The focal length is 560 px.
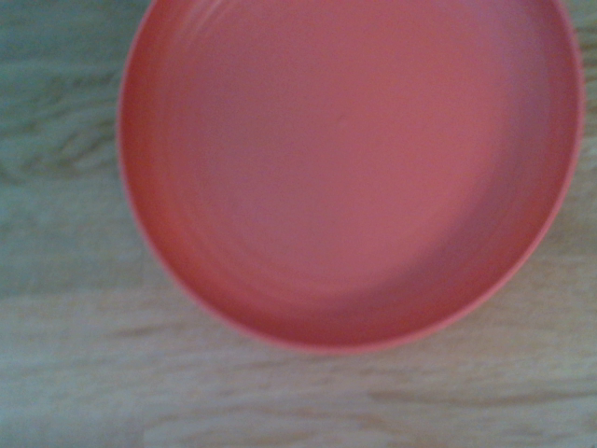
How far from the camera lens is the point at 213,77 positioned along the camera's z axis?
0.910 feet

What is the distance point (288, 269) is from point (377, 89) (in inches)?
3.75

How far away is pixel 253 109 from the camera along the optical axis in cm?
27.4

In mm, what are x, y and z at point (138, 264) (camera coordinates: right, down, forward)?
(-77, 22, 271)

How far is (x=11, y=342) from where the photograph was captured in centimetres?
27.1

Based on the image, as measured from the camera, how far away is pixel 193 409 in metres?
0.262

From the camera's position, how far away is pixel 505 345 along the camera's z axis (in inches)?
10.02

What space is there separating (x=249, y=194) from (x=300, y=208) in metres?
0.025

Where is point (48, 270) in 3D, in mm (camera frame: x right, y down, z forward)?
(-121, 25, 274)

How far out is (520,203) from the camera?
25.4 cm

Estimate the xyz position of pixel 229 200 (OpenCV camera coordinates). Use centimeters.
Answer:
(-3.4, -0.9, 26.9)

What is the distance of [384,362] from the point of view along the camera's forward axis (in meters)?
0.257

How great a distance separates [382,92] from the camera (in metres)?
0.269

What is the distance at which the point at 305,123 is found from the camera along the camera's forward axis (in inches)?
10.66

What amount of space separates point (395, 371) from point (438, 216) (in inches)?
2.89

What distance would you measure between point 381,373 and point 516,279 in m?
0.074

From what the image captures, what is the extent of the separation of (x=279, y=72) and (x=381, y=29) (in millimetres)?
53
